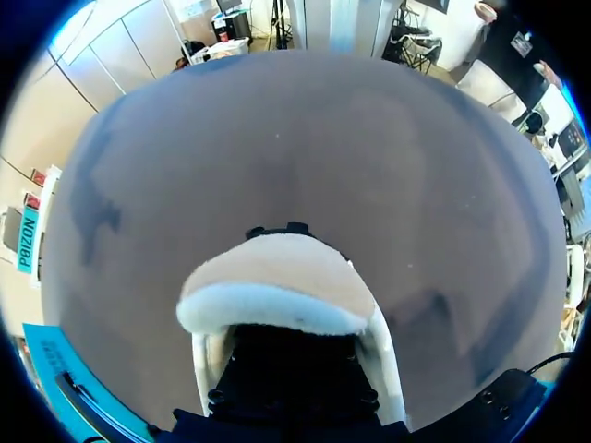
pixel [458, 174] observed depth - 16.3 centimeters
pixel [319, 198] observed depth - 16.5 centimeters
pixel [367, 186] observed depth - 16.5 centimeters
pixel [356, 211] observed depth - 15.9 centimeters
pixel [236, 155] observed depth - 18.4 centimeters
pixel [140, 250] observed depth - 16.3 centimeters
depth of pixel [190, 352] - 13.3 centimeters
